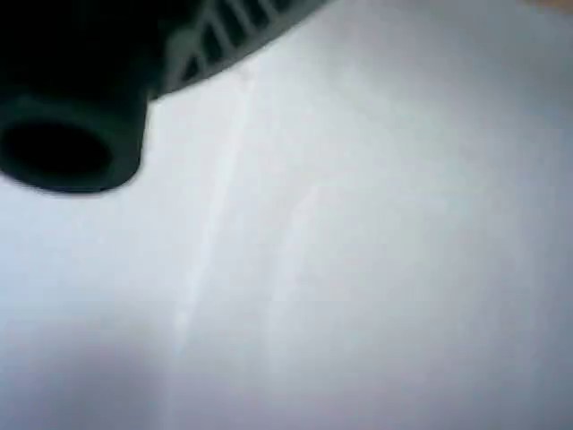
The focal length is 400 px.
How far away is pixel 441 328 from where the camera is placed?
21.6 cm

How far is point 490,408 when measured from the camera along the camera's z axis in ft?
0.78

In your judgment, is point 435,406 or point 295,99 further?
point 435,406

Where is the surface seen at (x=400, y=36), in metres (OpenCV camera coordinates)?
(0.042, -0.072, 0.162)

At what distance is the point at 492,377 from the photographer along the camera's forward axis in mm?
228

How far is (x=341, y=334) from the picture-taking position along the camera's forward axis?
0.22 metres

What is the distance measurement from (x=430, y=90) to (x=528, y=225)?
0.269ft

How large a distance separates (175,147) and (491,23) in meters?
0.14

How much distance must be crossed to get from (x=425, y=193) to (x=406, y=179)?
0.037ft

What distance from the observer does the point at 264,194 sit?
0.19m

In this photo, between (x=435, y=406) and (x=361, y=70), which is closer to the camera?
(x=361, y=70)

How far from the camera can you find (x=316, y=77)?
0.553 feet

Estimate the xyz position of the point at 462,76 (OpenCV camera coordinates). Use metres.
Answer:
(0.069, -0.057, 0.168)

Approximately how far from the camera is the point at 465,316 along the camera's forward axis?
0.697ft

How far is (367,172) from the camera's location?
0.18 m

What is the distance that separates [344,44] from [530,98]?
0.08 metres

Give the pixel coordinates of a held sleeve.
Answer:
(66, 144)
